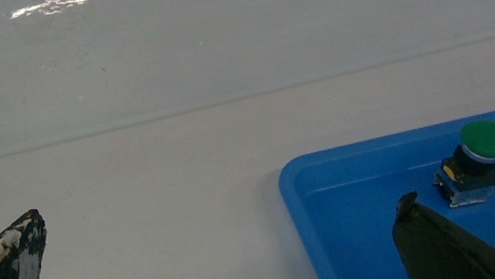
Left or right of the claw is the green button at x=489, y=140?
It's right for the green button at x=489, y=140.
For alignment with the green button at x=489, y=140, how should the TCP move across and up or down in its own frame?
Move the gripper 0.224 m to the right and 0.105 m down.
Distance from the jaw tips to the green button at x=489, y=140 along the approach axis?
0.201 m or so.
